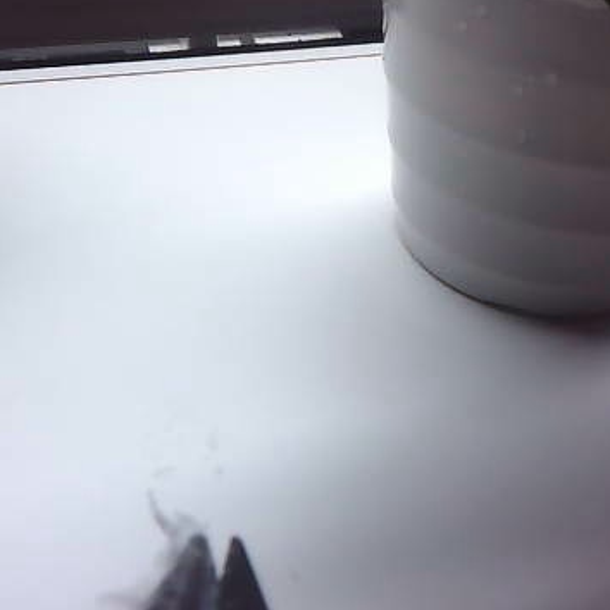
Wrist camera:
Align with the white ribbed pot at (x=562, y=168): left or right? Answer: right
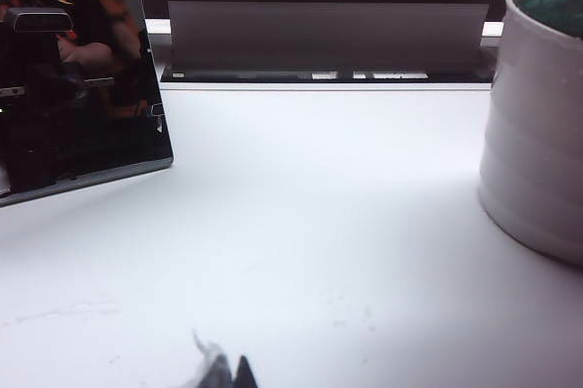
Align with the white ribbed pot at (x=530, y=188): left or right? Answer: right
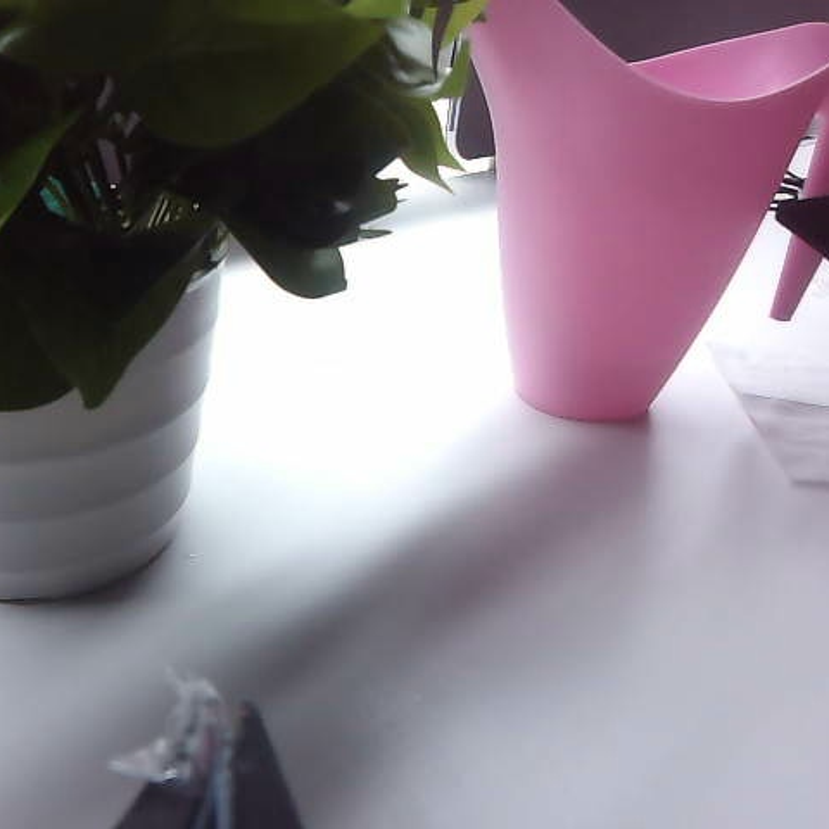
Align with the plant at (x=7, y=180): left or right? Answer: left
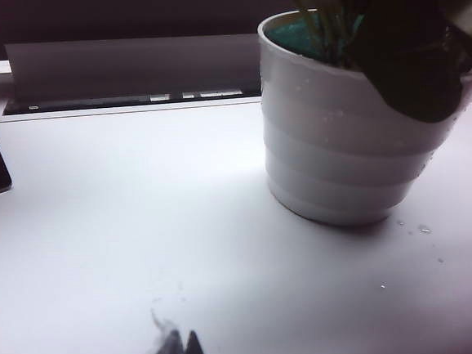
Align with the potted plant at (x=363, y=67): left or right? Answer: right
